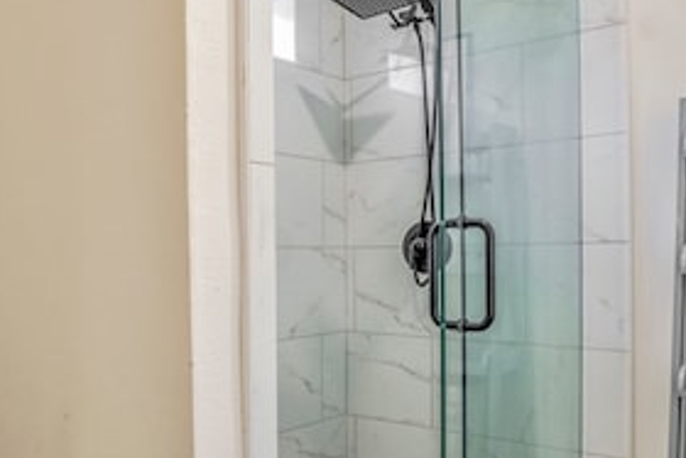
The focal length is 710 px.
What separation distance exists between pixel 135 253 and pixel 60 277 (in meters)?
0.19

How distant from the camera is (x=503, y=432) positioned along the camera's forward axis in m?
1.75

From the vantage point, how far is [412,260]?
2.47m

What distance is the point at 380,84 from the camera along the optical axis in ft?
8.52

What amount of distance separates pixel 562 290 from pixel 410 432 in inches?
30.2

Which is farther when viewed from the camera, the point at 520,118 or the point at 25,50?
the point at 520,118

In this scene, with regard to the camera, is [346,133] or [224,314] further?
[346,133]

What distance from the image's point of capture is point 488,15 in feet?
5.50

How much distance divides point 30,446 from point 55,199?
40 cm

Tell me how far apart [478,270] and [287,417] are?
106cm

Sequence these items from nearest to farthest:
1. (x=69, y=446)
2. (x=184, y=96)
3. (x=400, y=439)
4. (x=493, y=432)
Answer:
(x=184, y=96) → (x=69, y=446) → (x=493, y=432) → (x=400, y=439)

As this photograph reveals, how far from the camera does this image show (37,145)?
1.04m

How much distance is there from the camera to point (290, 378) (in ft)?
7.90

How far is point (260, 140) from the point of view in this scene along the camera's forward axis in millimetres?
879

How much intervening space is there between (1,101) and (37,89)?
0.38 feet

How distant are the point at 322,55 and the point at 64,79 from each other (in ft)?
5.43

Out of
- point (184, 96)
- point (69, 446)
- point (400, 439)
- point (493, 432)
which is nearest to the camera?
point (184, 96)

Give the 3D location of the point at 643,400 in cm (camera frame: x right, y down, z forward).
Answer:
(80, 48, 216)

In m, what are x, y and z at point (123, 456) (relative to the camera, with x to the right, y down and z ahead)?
(-0.30, 0.31, 0.91)

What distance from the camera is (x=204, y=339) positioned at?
0.83 m

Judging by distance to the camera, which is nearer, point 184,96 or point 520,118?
point 184,96

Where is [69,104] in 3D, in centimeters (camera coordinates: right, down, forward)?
(-40, -19, 99)

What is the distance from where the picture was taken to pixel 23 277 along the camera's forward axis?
1061 mm
